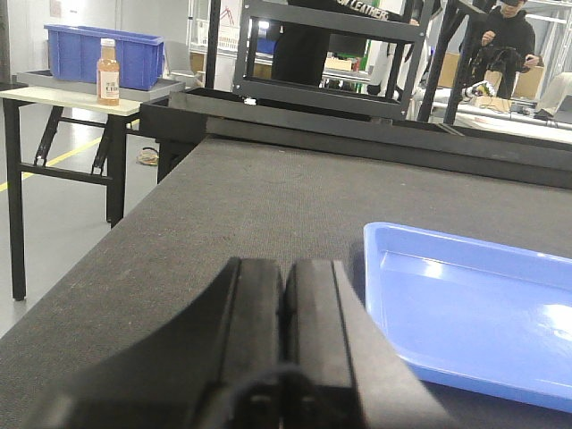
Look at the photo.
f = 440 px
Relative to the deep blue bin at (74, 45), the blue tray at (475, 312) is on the right in the image.
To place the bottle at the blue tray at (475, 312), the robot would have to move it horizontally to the right in the image.
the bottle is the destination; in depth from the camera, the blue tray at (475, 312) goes farther
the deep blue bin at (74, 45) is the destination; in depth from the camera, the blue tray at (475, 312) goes farther
